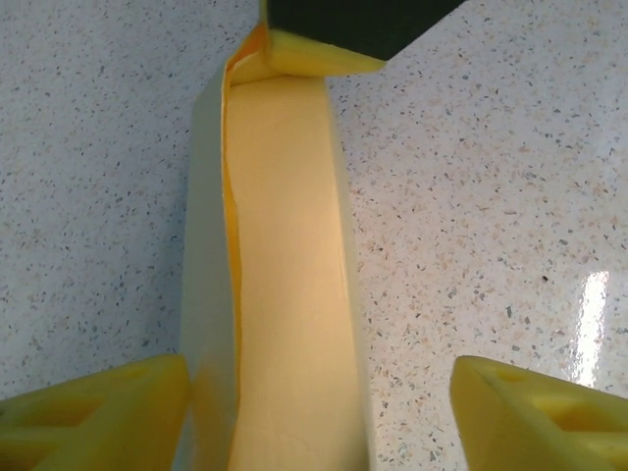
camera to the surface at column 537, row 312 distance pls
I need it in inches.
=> about 7.5 in
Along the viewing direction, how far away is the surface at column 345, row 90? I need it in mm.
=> about 253 mm
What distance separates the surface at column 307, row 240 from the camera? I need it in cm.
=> about 11.3 cm
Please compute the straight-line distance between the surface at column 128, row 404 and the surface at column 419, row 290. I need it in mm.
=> about 162 mm
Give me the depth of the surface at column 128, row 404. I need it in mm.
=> about 66 mm
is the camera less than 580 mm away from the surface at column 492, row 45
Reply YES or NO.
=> YES
